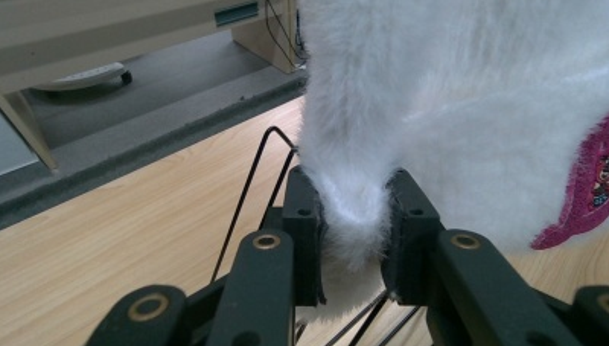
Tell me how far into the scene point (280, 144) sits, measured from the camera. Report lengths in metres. 0.485 m
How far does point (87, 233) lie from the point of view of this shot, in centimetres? 37.5 cm
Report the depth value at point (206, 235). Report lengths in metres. 0.374 m
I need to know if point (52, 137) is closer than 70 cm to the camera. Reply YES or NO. NO
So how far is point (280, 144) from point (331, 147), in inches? 15.6 in
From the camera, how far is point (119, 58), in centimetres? 123.6 cm
